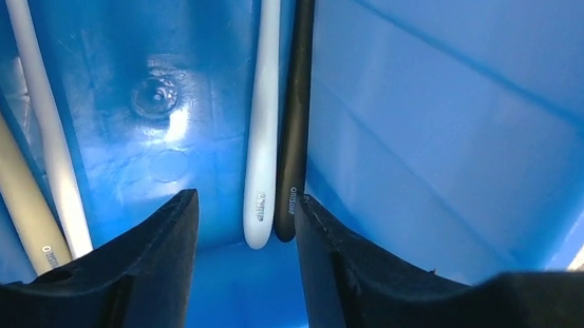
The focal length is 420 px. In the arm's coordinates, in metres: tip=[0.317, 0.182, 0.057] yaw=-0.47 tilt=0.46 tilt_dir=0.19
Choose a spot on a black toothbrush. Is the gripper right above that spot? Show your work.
Black toothbrush: at (292, 166)
Spot straight below the gripper: (215, 147)
Error right in the image ≈ 0.034 m
Error up in the image ≈ -0.014 m
Image right, in the arm's axes = (cos(yaw), sin(yaw)) = (cos(-0.47), sin(-0.47)) = (0.892, -0.453)
Image up, in the arm's axes = (-sin(yaw), cos(yaw)) = (0.453, 0.892)
Move = error right × image right + error up × image up = 0.034 × (0.892, -0.453) + (-0.014) × (0.453, 0.892) = (0.024, -0.028) m
New position = tip + move = (0.317, 0.182) + (0.024, -0.028) = (0.341, 0.154) m
Distance to move = √(0.024² + (-0.028)²) = 0.037 m
Lined up (within 0.02 m)? 0.037 ≥ 0.02, so no
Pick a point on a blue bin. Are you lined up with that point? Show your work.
Blue bin: at (453, 126)
Spot straight below the gripper: (215, 147)
Error right in the image ≈ 0.040 m
Error up in the image ≈ 0.046 m
Image right, in the arm's axes = (cos(yaw), sin(yaw)) = (cos(-0.47), sin(-0.47)) = (0.892, -0.453)
Image up, in the arm's axes = (-sin(yaw), cos(yaw)) = (0.453, 0.892)
Move = error right × image right + error up × image up = 0.040 × (0.892, -0.453) + 0.046 × (0.453, 0.892) = (0.057, 0.023) m
New position = tip + move = (0.317, 0.182) + (0.057, 0.023) = (0.374, 0.205) m
Distance to move = √(0.057² + 0.023²) = 0.061 m
Lined up (within 0.02 m)? 0.061 ≥ 0.02, so no
